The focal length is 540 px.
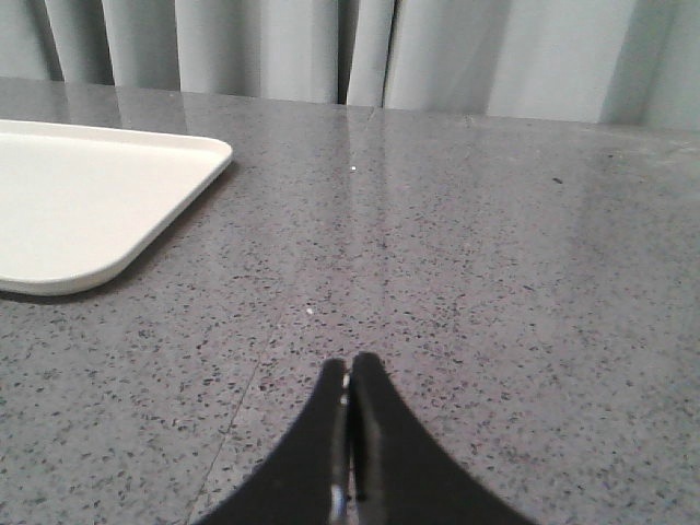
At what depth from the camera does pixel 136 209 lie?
34.8cm

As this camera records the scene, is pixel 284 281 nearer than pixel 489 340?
No

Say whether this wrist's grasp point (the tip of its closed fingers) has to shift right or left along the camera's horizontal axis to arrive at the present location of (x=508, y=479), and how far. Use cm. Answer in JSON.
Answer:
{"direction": "right", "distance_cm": 5.1}

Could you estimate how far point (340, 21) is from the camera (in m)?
0.588

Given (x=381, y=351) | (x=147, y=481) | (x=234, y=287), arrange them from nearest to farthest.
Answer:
1. (x=147, y=481)
2. (x=381, y=351)
3. (x=234, y=287)

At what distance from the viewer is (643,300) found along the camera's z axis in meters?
0.283

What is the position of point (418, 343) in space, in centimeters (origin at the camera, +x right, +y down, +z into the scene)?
(3.2, 4.2, 24.3)

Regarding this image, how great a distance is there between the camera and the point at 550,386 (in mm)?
223

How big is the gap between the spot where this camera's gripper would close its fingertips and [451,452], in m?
0.092

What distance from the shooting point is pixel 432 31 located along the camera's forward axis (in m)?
0.570

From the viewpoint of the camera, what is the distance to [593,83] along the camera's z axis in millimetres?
574

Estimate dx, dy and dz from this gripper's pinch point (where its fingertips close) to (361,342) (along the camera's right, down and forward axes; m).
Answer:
(0.004, 0.010, 0.126)

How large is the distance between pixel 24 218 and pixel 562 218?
34.6cm

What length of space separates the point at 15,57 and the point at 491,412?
2.289 ft

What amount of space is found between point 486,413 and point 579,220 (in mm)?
207

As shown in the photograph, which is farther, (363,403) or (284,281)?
(284,281)

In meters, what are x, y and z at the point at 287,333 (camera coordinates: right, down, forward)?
(-0.027, 0.038, 0.246)

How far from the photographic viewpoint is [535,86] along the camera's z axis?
60.4 centimetres

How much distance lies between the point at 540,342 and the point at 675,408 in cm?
5.6

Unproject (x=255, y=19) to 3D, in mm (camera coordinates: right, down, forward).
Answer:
(-103, -259, 609)

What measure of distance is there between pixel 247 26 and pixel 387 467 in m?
0.627

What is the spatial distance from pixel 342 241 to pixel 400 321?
8.4 cm

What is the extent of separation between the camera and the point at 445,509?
6.2 centimetres

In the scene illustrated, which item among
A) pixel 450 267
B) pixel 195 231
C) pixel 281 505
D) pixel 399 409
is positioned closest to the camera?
pixel 281 505

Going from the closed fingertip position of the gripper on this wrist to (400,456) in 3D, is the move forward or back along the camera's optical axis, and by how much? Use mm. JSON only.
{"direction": "back", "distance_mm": 41}

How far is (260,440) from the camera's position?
0.632 ft
